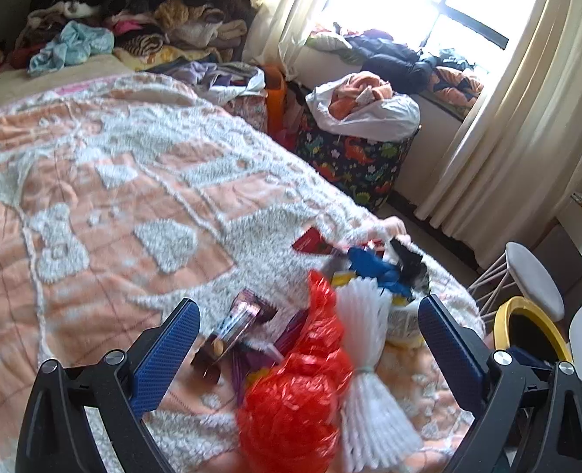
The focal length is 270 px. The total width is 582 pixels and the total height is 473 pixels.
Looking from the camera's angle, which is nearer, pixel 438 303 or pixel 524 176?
pixel 438 303

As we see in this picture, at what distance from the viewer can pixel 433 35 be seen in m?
1.390

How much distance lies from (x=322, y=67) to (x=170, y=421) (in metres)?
1.692

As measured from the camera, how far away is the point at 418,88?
109.6 centimetres

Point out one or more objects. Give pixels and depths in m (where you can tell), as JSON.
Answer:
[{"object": "white stool", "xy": [533, 279], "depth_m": 0.585}, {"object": "orange-and-white blanket", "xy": [109, 196], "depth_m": 0.219}, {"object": "yellow-rimmed bin", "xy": [529, 322]}, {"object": "purple wrapper", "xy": [236, 327], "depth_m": 0.166}, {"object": "crumpled red plastic bag", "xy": [293, 392], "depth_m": 0.103}]

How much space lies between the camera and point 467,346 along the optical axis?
0.068 metres

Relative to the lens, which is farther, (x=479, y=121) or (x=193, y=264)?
(x=479, y=121)

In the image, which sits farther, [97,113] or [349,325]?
[97,113]

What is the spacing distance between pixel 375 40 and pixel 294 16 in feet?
1.584

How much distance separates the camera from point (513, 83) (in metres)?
0.714

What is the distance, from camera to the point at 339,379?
0.427 ft

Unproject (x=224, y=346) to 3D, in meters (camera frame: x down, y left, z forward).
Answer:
(0.066, 0.041, 0.151)

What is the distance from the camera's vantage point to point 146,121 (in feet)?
1.149

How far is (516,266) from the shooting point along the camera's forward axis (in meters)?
0.612

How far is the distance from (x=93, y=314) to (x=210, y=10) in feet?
5.174

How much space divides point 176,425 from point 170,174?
0.804 feet

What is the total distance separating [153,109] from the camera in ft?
1.257

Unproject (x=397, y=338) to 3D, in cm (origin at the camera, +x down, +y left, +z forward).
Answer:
(8.4, -8.6, 19.6)
